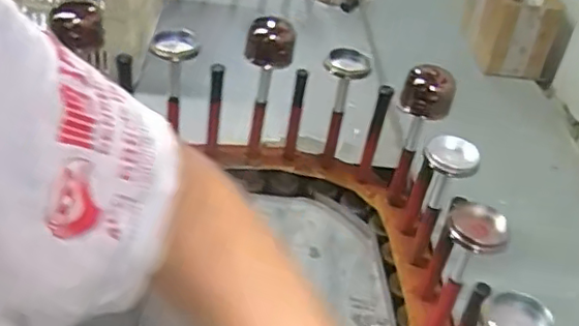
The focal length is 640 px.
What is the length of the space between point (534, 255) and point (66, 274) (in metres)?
0.71

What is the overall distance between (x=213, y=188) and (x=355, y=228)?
48.4 cm

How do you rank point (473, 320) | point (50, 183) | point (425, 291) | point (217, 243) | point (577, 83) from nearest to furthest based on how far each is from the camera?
1. point (50, 183)
2. point (217, 243)
3. point (473, 320)
4. point (425, 291)
5. point (577, 83)

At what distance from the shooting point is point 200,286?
0.35 m

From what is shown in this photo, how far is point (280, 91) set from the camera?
0.86 metres

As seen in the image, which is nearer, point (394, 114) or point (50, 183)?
point (50, 183)

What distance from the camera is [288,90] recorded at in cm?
85.1

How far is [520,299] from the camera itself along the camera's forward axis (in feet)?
1.65

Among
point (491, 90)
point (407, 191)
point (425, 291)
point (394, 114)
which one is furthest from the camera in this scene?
point (491, 90)

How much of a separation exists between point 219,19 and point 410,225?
0.67 meters

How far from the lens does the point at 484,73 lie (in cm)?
123.2

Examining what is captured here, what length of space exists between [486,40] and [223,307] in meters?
0.99

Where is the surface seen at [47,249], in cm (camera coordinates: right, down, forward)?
(-10.0, 3.6, 27.2)

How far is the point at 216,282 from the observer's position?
34.2 centimetres

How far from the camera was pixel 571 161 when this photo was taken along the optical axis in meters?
0.98

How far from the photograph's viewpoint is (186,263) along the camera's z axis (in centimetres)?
35.0

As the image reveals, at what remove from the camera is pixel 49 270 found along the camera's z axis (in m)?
0.28

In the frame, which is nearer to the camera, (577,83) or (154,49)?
(154,49)

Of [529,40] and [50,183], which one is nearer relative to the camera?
[50,183]

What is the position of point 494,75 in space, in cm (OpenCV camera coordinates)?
(39.9, -17.1, 122.4)

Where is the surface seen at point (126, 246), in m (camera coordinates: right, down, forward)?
(-0.080, 0.041, 0.323)

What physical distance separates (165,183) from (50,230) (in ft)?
0.26

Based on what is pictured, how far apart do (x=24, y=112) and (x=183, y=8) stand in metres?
1.10
